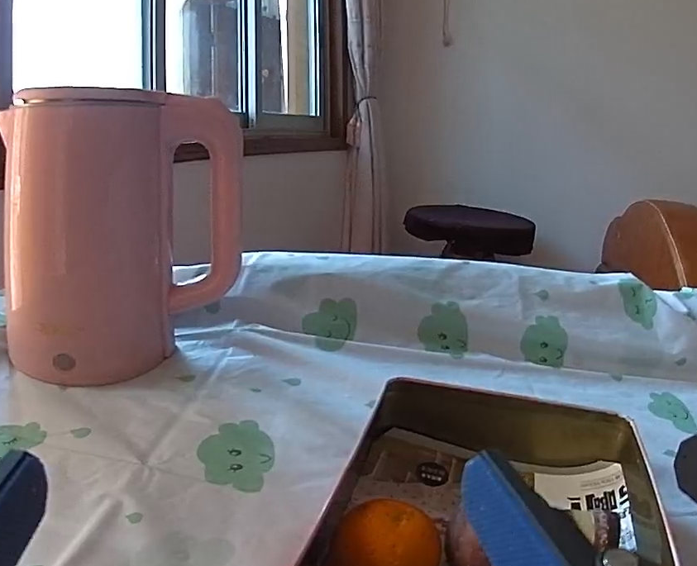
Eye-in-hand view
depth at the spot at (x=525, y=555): 0.08m
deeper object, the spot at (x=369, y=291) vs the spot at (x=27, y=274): The spot at (x=369, y=291)
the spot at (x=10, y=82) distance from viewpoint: 0.86m
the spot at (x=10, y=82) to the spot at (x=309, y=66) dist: 1.58m
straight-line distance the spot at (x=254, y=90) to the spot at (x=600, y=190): 1.72m
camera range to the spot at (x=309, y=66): 2.23m
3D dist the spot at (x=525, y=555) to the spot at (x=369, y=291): 0.37m
